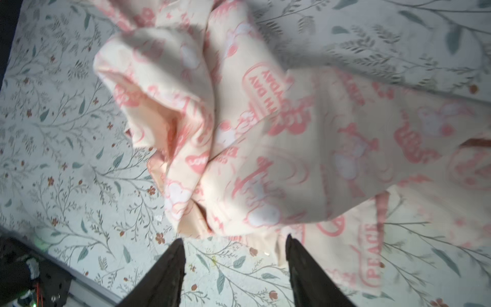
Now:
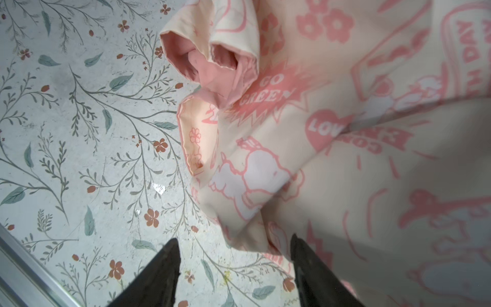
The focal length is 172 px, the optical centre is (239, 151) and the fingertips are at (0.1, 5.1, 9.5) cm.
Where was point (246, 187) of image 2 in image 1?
[172, 203]
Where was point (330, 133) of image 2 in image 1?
[201, 162]
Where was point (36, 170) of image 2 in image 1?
[90, 233]
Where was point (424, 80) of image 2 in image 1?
[243, 114]
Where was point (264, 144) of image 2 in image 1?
[173, 179]
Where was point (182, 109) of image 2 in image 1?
[149, 166]
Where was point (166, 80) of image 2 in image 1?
[142, 149]
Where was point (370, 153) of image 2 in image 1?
[223, 164]
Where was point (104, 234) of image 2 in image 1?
[137, 258]
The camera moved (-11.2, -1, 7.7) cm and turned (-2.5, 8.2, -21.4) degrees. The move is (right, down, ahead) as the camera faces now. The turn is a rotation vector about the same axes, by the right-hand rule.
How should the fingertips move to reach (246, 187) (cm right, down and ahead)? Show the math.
Same point in image 1: (172, 203)
Lens distortion: small
With the camera's turn undone = (172, 203) rotated by (2.5, -8.2, 21.4) degrees = (129, 164)
Shift in x = 129 - 246 = -117 px
Pixels from centre = 129 - 239 = -110 px
Depth = (focal length * move right - pixels from centre * move ahead) / shift = (172 * (-11.2) - (-110) * 7.7) / (-117) = (-1926.4 - (-847)) / (-117) = -1079.4 / (-117) = 9.2 cm
Right of the camera = (x - centre x) * depth / focal length = (246 - 239) * 9.2 / 172 = 0.4 cm
Down from the camera = (y - centre y) * depth / focal length = (187 - 151) * 9.2 / 172 = 1.9 cm
From the fingertips = (right, down, depth) - fingertips = (0.4, 1.9, 9.2) - (0.1, 5.1, 9.5) = (0.3, -3.2, -0.3) cm
Is that point where the fingertips would close? no
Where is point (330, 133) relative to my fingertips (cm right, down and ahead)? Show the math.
Same point in image 1: (201, 162)
Lens distortion: small
With the camera's turn undone = (201, 162) rotated by (2.5, -8.2, 21.4) degrees = (175, 135)
Shift in x = 175 - 330 = -155 px
Pixels from centre = 175 - 239 = -64 px
Depth = (focal length * move right - pixels from centre * move ahead) / shift = (172 * (-11.2) - (-64) * 7.7) / (-155) = (-1926.4 - (-492.8)) / (-155) = -1433.6 / (-155) = 9.2 cm
Right of the camera = (x - centre x) * depth / focal length = (330 - 239) * 9.2 / 172 = 4.9 cm
Down from the camera = (y - centre y) * depth / focal length = (133 - 151) * 9.2 / 172 = -1.0 cm
From the fingertips = (right, down, depth) - fingertips = (4.9, -1.0, 9.2) - (0.1, 5.1, 9.5) = (4.8, -6.1, -0.3) cm
Is that point where the fingertips would close? no
